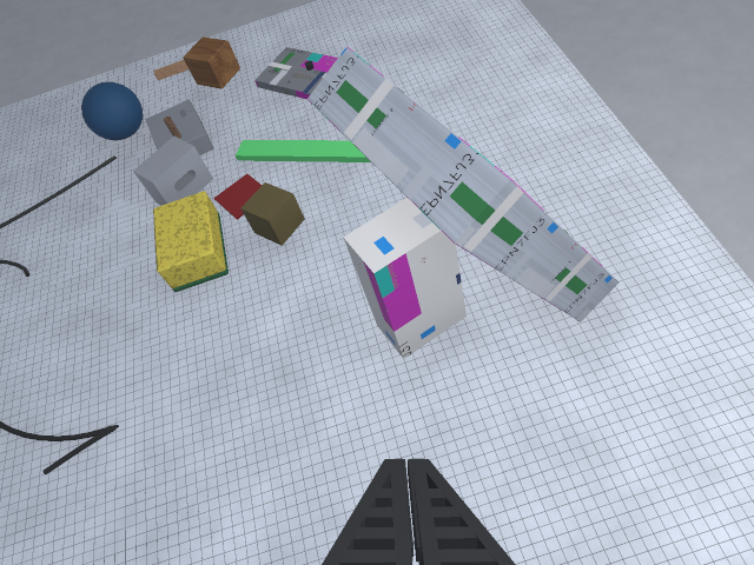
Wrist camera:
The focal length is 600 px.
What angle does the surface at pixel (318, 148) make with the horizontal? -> 0°
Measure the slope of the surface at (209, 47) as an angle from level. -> 0°
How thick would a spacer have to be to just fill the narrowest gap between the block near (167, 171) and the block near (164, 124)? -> 1.6 cm
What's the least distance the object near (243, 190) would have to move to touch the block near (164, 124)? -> 7.2 cm
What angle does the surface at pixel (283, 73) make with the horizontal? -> 0°
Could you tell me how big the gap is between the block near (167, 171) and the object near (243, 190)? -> 2.6 cm
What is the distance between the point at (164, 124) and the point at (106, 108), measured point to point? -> 6.6 cm
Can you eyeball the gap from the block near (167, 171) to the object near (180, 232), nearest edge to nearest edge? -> 2.3 cm
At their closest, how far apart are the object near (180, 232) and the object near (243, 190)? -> 0.9 cm
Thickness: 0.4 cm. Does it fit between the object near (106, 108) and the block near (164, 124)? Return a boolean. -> True
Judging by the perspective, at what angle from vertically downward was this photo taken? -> 37°
